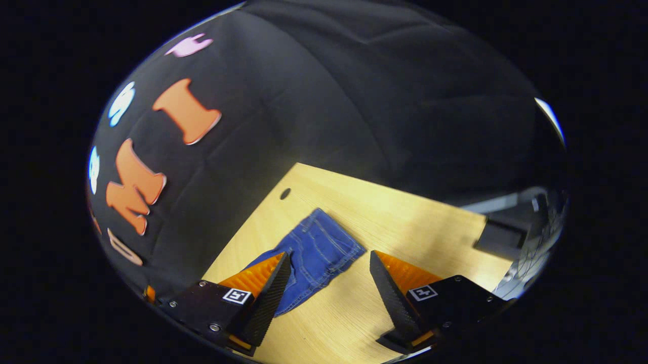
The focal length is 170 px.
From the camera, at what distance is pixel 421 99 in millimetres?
320

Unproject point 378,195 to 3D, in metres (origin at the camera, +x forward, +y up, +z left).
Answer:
(0.287, -0.020, -0.100)

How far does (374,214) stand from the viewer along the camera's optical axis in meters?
0.26

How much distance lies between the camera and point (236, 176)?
46.9cm

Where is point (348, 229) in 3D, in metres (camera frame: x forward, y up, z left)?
(0.277, -0.089, -0.041)

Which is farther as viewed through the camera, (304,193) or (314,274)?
(304,193)

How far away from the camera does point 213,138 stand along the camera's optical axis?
384 millimetres

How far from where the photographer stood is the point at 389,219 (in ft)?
0.79

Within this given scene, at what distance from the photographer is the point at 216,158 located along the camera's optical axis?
40.4 centimetres

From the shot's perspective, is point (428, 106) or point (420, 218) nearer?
point (420, 218)

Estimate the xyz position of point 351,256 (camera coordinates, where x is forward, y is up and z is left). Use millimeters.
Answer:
(218, -120, -40)

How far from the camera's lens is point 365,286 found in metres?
0.18

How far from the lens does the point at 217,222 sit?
0.47 meters

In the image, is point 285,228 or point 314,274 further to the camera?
point 285,228

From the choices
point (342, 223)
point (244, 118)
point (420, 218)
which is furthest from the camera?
point (244, 118)

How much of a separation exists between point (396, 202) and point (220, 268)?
0.64 m

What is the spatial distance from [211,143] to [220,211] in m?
0.26

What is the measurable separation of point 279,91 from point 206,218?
21.83 inches

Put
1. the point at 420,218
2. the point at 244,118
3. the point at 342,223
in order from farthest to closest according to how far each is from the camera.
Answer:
the point at 244,118
the point at 342,223
the point at 420,218

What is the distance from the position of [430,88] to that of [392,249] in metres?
0.45

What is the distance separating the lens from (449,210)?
0.18 meters

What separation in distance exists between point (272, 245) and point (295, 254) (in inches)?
4.79

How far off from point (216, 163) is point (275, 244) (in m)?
0.33
